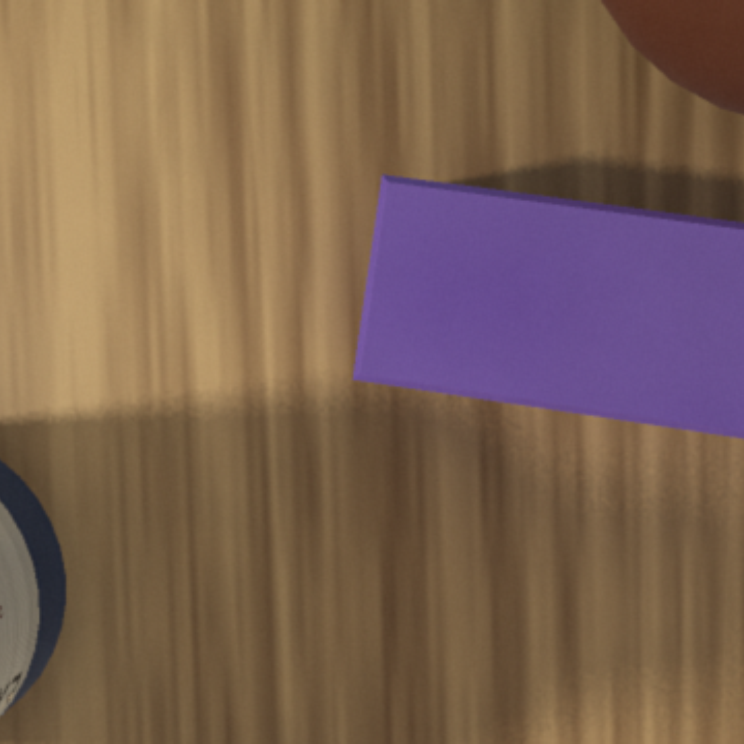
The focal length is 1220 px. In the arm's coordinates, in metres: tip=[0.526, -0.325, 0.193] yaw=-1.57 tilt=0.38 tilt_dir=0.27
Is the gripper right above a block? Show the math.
Block: at (627, 313)
Spot straight below the gripper: (460, 440)
Gap right in the image ≈ 0.025 m
Gap up in the image ≈ 0.024 m
Image right, in the arm's axes = (cos(yaw), sin(yaw)) = (cos(-1.57), sin(-1.57)) = (0.001, -1.000)
Image up, in the arm's axes = (-sin(yaw), cos(yaw)) = (1.000, 0.001)
Move = gap right × image right + gap up × image up = 0.025 × (0.001, -1.000) + 0.024 × (1.000, 0.001) = (0.024, -0.025) m
Goal = tip + move = (0.526, -0.325) + (0.024, -0.025) = (0.550, -0.350) m
Distance to move = √(0.024² + (-0.025)²) = 0.035 m
Lined up (within 0.02 m)? 0.035 ≥ 0.02, so no
